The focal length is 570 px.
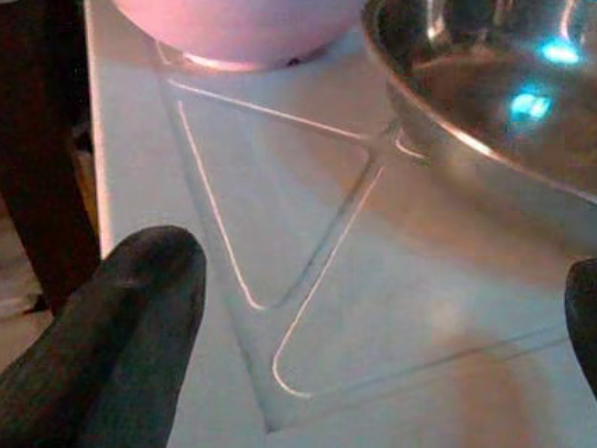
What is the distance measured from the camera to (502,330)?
5.13 inches

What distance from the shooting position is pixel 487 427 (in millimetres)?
110

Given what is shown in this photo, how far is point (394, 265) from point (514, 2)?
140 mm

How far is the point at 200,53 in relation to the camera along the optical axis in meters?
0.243

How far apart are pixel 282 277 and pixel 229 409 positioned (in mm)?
40

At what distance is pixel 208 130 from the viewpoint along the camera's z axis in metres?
0.206

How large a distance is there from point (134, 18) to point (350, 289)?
163 millimetres

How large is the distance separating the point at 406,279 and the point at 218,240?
52mm

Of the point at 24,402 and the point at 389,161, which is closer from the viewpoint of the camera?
the point at 24,402

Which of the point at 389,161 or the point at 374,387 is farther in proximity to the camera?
the point at 389,161

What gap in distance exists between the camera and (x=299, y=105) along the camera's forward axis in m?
0.220

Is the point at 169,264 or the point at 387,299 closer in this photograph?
the point at 169,264

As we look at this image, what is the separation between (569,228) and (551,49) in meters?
0.121

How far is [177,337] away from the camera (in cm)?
8.8

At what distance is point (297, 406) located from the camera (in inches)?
4.52

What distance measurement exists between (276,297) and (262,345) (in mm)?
15

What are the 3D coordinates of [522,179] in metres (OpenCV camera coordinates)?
(0.055, -0.011, 0.135)

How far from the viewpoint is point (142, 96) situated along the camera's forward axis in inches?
9.03

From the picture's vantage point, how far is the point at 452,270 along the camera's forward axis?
0.484ft

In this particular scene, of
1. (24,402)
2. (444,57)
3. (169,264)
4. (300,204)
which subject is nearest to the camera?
(24,402)

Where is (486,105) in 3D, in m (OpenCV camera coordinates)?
(0.072, -0.046, 0.215)

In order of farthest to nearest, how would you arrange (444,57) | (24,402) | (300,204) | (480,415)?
1. (444,57)
2. (300,204)
3. (480,415)
4. (24,402)

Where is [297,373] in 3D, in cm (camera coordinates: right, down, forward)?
(0.0, 3.2, 12.1)
